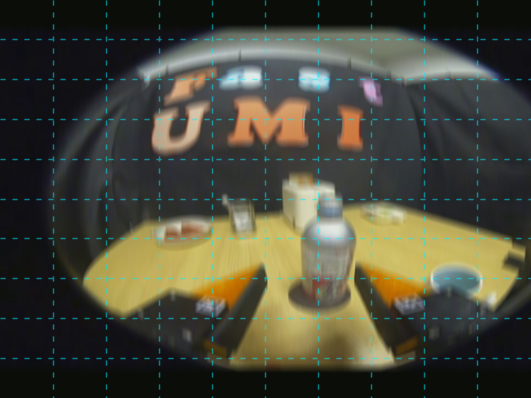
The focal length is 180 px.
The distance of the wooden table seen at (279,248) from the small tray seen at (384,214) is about 42.0 centimeters.
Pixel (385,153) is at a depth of 69.1 centimeters.
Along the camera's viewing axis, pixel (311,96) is 62.4 centimeters out.
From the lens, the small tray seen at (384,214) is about 54.4 centimeters away.
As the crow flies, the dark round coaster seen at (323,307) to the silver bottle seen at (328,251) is 11.4 centimeters.
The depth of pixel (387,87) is 60.8 centimeters.
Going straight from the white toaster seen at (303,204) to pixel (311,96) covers 53.4 centimeters.
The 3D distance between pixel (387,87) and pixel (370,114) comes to 26.5 centimeters.
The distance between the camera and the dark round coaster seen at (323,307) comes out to 20.1 centimeters.
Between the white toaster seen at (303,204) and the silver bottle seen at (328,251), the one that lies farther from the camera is the white toaster.
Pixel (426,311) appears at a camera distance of 4.3 centimeters.
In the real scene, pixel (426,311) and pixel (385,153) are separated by 86.5 centimeters, point to point.
